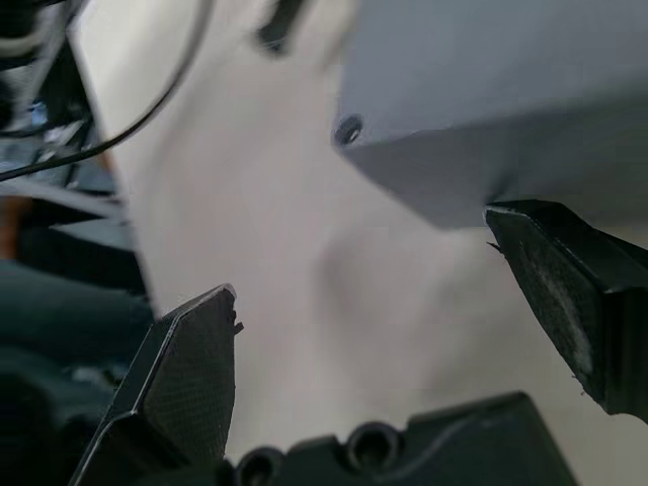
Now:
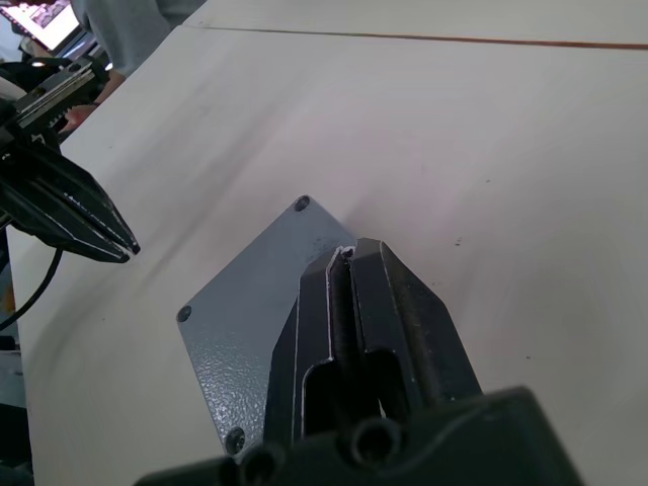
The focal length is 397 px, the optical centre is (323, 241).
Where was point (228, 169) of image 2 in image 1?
out of view
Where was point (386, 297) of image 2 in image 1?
on the gripper
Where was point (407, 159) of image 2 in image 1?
out of view
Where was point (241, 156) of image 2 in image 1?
out of view
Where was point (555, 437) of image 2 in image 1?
on the gripper
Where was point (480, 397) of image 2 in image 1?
on the gripper
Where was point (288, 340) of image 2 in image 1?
on the gripper
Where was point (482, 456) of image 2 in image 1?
on the gripper
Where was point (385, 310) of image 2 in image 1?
on the gripper
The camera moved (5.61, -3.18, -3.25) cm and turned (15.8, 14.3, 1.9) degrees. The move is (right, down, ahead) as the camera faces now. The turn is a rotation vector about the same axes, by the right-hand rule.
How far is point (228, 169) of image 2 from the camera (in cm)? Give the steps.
In image 1: out of view, so can't triangulate
Estimated depth ≈ 28.9 cm
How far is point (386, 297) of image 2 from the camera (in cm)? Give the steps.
In image 1: it moves with the camera, so can't triangulate
Estimated depth ≈ 6.9 cm
